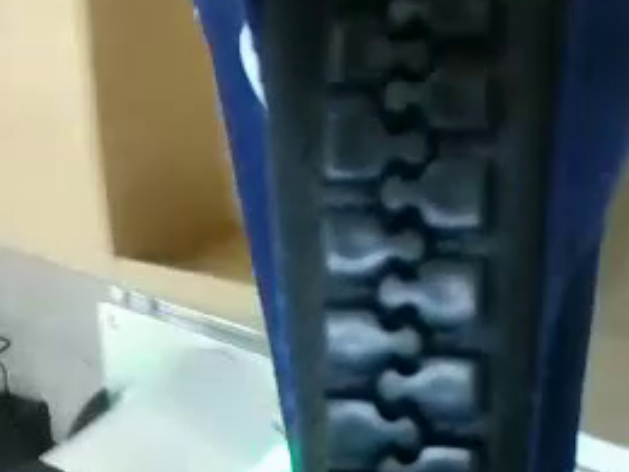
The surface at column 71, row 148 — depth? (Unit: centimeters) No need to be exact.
About 36 centimeters
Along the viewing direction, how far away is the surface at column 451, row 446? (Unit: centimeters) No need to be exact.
About 7 centimeters
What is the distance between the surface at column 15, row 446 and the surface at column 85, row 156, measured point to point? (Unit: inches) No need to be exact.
About 76 inches
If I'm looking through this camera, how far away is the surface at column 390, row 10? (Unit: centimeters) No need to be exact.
About 7 centimeters
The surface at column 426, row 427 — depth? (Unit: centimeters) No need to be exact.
About 7 centimeters
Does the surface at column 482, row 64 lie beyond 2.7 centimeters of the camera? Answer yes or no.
Yes
